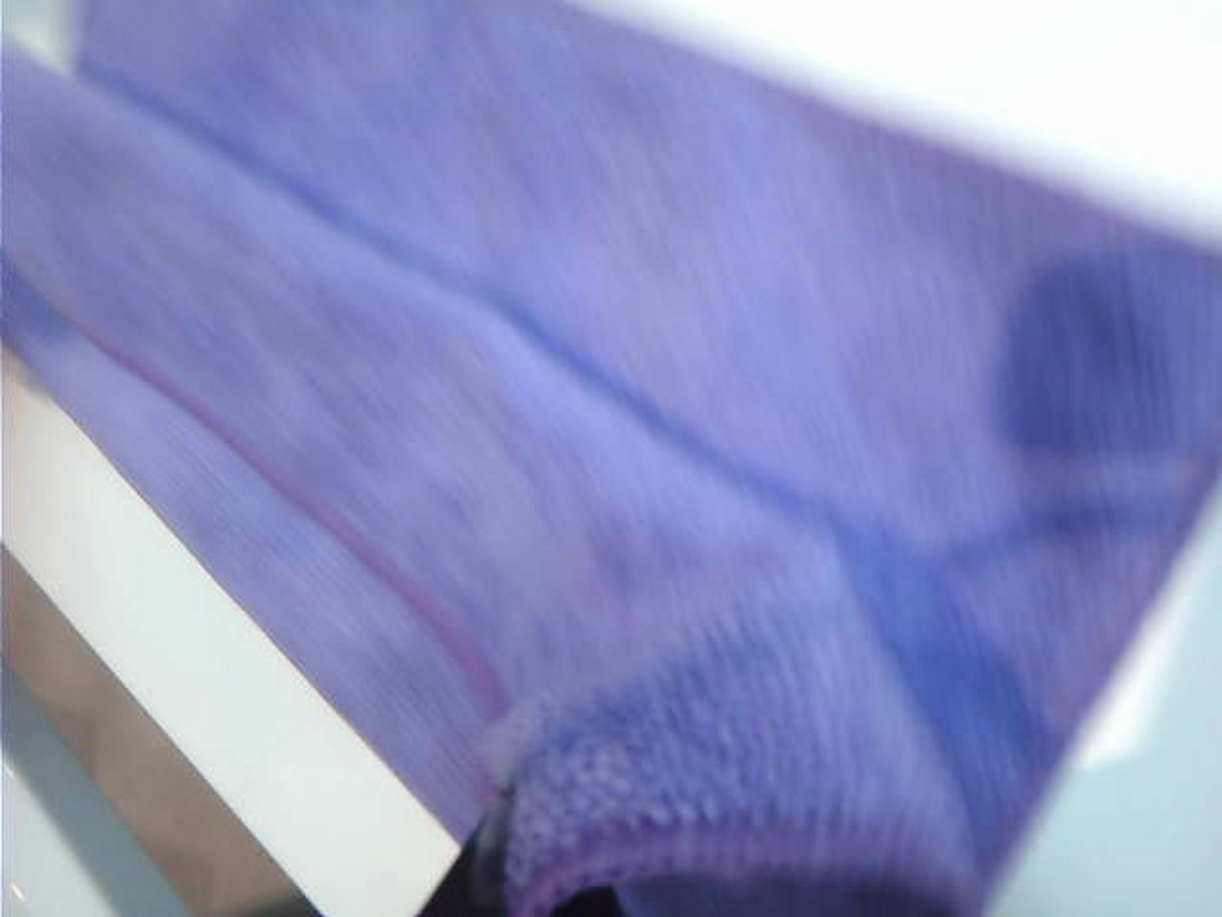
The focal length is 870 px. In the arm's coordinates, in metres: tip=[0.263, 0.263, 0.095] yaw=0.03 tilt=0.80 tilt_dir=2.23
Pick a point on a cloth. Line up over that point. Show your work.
Cloth: pixel (707, 459)
Going straight down, the gripper lands at: (741, 706)
Gap right in the picture ≈ -0.007 m
Gap up in the picture ≈ 0.040 m
Picture right, in the arm's axes = (cos(yaw), sin(yaw)) = (cos(0.03), sin(0.03)) = (1.000, 0.030)
Picture up, in the arm's axes = (-sin(yaw), cos(yaw)) = (-0.030, 1.000)
Move = gap right * picture right + gap up * picture up = -0.007 * (1.000, 0.030) + 0.040 * (-0.030, 1.000) = (-0.008, 0.040) m
Target = tip + move = (0.263, 0.263) + (-0.008, 0.040) = (0.255, 0.303) m
Length of the move = sqrt((-0.008)^2 + 0.040^2) = 0.041 m
Already lined up (within 0.02 m)? 0.041 >= 0.02, so no
